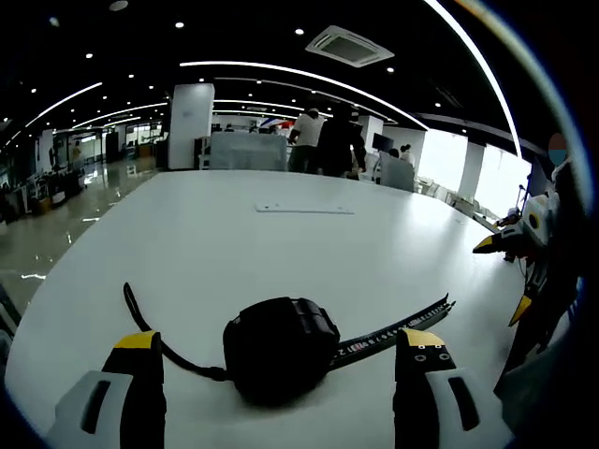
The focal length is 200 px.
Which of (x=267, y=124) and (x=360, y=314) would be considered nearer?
(x=360, y=314)

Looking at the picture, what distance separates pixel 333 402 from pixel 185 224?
0.391m

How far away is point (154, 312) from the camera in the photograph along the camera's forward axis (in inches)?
7.04

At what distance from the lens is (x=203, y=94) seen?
3570 millimetres

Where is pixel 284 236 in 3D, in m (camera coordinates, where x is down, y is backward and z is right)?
(-0.002, -0.378, -0.007)

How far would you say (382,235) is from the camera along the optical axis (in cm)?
44.3

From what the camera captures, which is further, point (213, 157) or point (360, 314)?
point (213, 157)

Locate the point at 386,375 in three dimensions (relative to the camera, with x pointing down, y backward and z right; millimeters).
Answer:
(140, -147, 99)

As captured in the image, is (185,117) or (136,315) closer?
(136,315)

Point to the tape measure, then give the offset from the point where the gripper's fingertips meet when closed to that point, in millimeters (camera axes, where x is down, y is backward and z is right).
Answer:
(280, 348), offset (10, 6, -9)

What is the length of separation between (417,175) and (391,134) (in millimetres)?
1902

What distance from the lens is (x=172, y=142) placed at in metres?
3.789

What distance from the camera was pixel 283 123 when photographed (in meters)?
4.879

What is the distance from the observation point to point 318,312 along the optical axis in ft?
0.418

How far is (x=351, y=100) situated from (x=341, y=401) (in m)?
6.108

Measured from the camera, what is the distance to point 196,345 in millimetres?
159

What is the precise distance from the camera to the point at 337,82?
3.379m

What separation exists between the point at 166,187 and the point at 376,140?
4.697 metres
